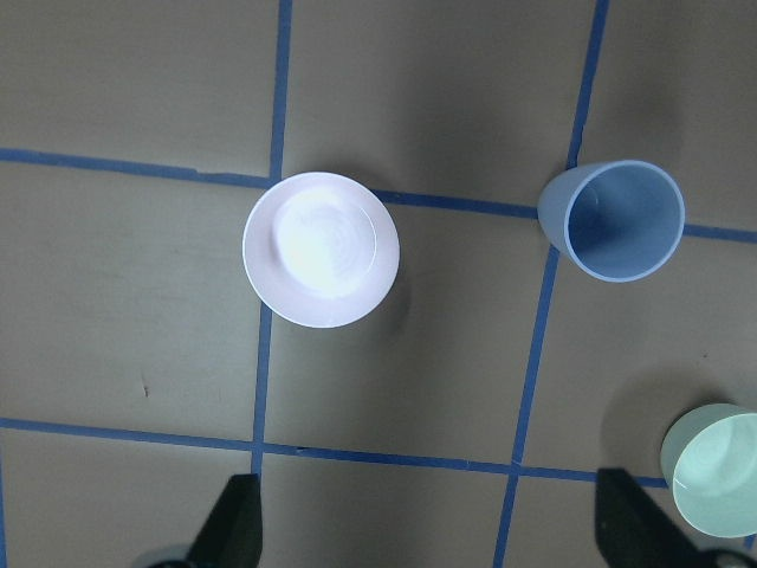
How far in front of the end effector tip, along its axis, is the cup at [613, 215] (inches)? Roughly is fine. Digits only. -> 11
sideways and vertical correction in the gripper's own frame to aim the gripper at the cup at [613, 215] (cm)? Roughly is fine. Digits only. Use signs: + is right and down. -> (+17, -8)
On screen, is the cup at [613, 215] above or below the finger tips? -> above
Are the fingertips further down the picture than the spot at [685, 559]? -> no
